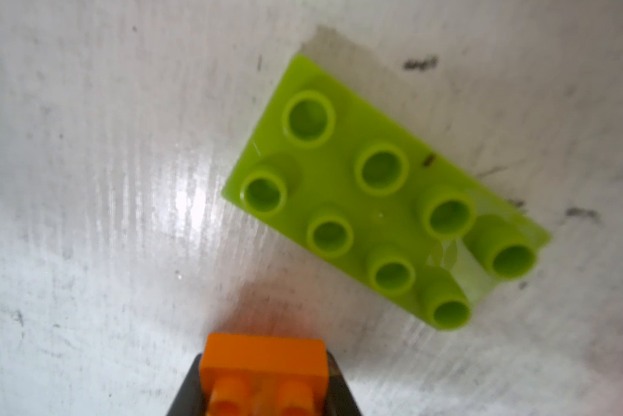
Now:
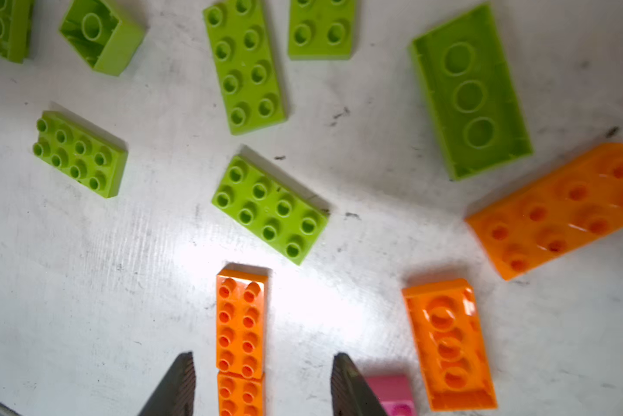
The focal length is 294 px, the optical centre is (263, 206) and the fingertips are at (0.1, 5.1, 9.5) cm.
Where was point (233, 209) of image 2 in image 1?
[295, 216]
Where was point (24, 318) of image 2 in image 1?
out of view
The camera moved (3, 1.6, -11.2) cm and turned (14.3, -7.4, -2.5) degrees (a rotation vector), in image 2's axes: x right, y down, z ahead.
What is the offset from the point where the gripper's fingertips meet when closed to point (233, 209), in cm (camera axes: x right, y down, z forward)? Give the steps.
In image 1: (295, 216)
Lens distortion: small
Corrected for the turn = (295, 216) rotated by (-14.3, 7.4, 2.5) degrees = (334, 295)
Parallax in x = 334 - 233 = 101 px
Pixels from centre = 334 - 263 = 71 px
Depth = (focal length * move right - pixels from centre * move ahead) / parallax = (294 * 3 - 71 * (-11.2)) / 101 = (882 - (-795.2)) / 101 = 1677.2 / 101 = 16.6 cm
Right of the camera = (x - centre x) * depth / focal length = (233 - 263) * 16.6 / 294 = -1.7 cm
Down from the camera = (y - centre y) * depth / focal length = (209 - 206) * 16.6 / 294 = 0.2 cm
From the fingertips = (right, down, depth) - fingertips = (-1.7, 0.2, 16.6) - (0.1, 5.1, 9.5) = (-1.8, -4.9, 7.1) cm
Between the fingers? no
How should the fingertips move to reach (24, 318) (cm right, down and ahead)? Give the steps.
In image 1: out of view, so can't triangulate
Estimated depth ≈ 24.4 cm
Right of the camera ≈ -20.0 cm
Down from the camera ≈ 8.7 cm
From the fingertips = (right, down, depth) - fingertips = (-20.0, 8.7, 24.4) - (0.1, 5.1, 9.5) = (-20.1, 3.6, 14.9) cm
Between the fingers? no
